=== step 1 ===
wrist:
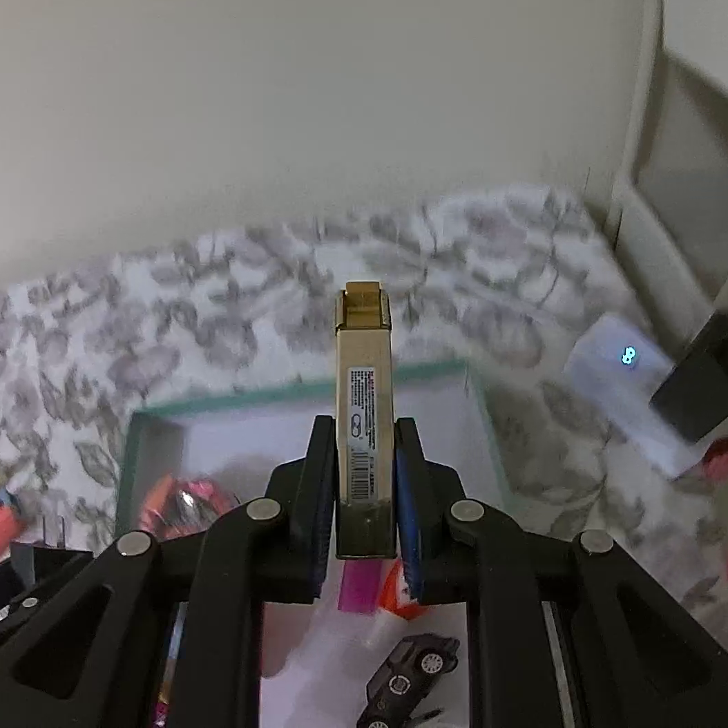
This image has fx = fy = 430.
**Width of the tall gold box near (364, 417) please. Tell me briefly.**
Around 15 mm across.

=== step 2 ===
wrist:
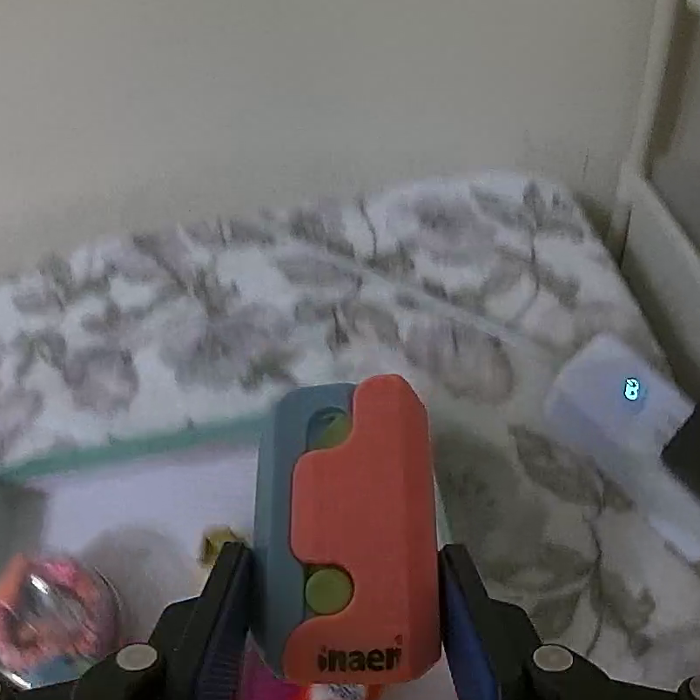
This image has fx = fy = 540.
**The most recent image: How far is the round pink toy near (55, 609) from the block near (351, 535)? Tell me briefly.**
My estimate is 168 mm.

